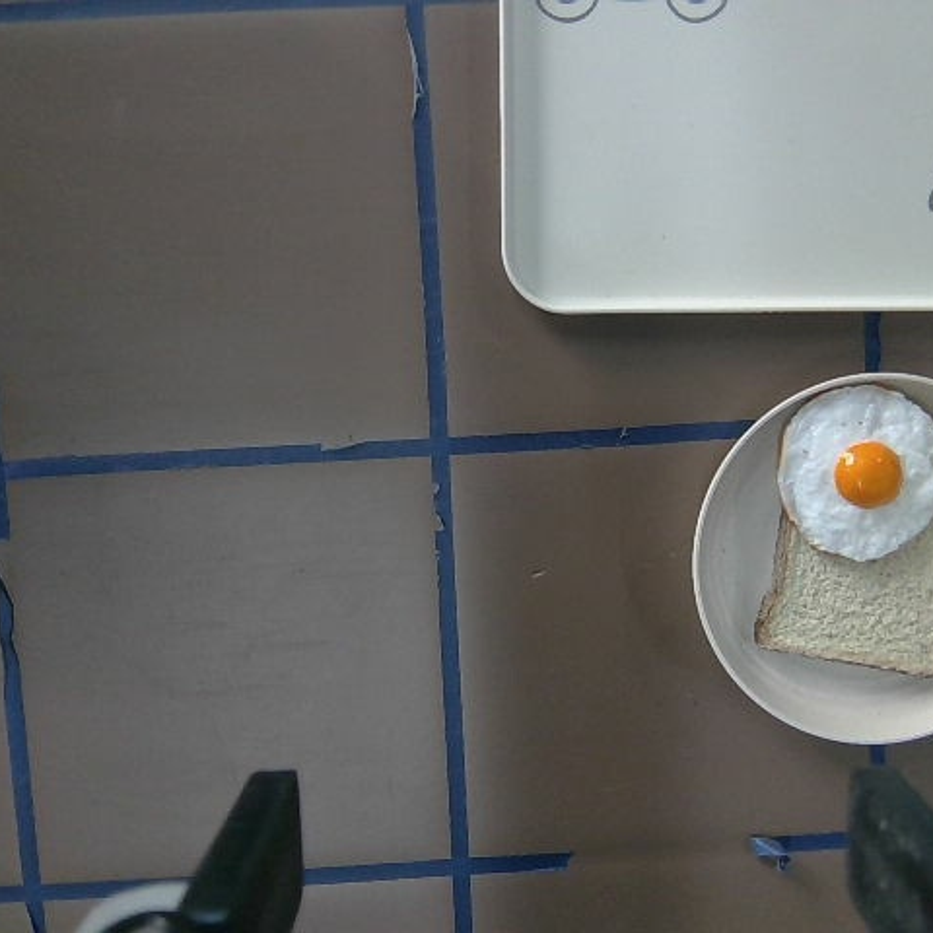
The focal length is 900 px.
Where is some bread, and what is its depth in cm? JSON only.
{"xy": [887, 613], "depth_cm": 48.8}
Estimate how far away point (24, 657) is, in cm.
49.6
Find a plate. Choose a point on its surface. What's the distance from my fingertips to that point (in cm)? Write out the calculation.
Where the fingertips would meet: at (566, 792), depth ≈ 16.0 cm
Plate: at (834, 700), depth ≈ 49.9 cm
Ahead = object depth − fingertip depth = 49.9 − 16.0 = 33.9 cm
Right of the fingertips ≈ 17.4 cm
Down from the fingertips ≈ 7.3 cm
Distance = √(ahead² + right² + down²) = √(33.9² + 17.4² + 7.3²) = 38.8 cm
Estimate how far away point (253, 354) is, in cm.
48.7
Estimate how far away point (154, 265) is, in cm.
48.2
